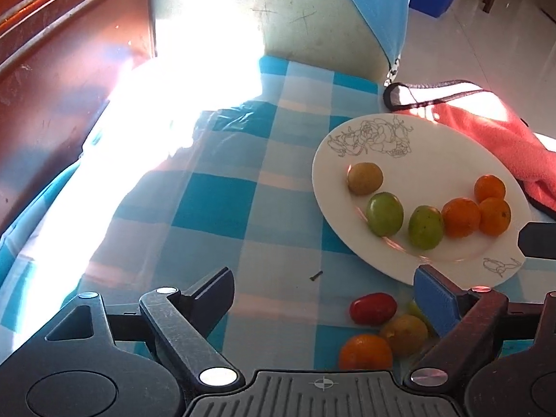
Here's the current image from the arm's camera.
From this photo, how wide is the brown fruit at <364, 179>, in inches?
1.2

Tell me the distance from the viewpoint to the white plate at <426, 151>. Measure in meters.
0.355

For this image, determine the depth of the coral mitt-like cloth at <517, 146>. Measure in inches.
13.8

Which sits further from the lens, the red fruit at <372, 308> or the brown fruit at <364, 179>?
brown fruit

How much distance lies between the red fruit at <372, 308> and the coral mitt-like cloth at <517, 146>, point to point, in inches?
9.9

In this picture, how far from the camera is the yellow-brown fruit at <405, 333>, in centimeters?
20.4

